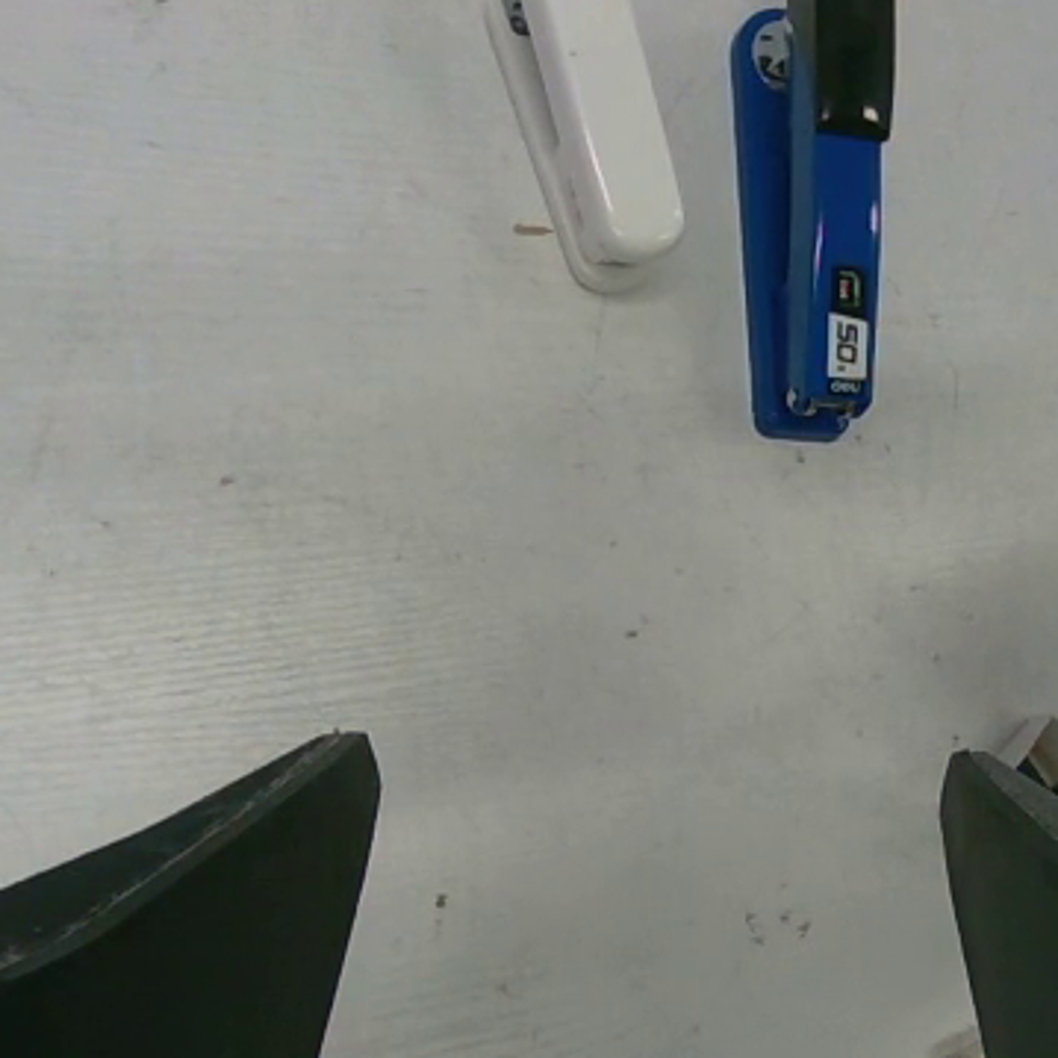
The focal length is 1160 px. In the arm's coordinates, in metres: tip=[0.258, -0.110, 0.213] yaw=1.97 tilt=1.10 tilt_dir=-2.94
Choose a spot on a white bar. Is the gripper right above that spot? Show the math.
White bar: pixel (590, 113)
Where the gripper would land: (436, 810)
Gap right in the image ~ 0.027 m
Gap up in the image ~ 0.196 m
Image right, in the arm's axes = (cos(yaw), sin(yaw)) = (cos(1.97), sin(1.97)) = (-0.389, 0.921)
Image up, in the arm's axes = (-sin(yaw), cos(yaw)) = (-0.921, -0.389)
Move = gap right * image right + gap up * image up = 0.027 * (-0.389, 0.921) + 0.196 * (-0.921, -0.389) = (-0.191, -0.051) m
New position = tip + move = (0.258, -0.110) + (-0.191, -0.051) = (0.067, -0.161) m
Length of the move = sqrt((-0.191)**2 + (-0.051)**2) = 0.198 m
Lined up (within 0.02 m)? 0.198 >= 0.02, so no
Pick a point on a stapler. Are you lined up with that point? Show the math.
Stapler: pixel (817, 243)
Where the gripper would land: (436, 810)
Gap right in the image ~ 0.099 m
Gap up in the image ~ 0.170 m
Image right, in the arm's axes = (cos(yaw), sin(yaw)) = (cos(1.97), sin(1.97)) = (-0.389, 0.921)
Image up, in the arm's axes = (-sin(yaw), cos(yaw)) = (-0.921, -0.389)
Move = gap right * image right + gap up * image up = 0.099 * (-0.389, 0.921) + 0.170 * (-0.921, -0.389) = (-0.195, 0.025) m
New position = tip + move = (0.258, -0.110) + (-0.195, 0.025) = (0.063, -0.085) m
Length of the move = sqrt((-0.195)**2 + 0.025**2) = 0.197 m
Lined up (within 0.02 m)? 0.197 >= 0.02, so no
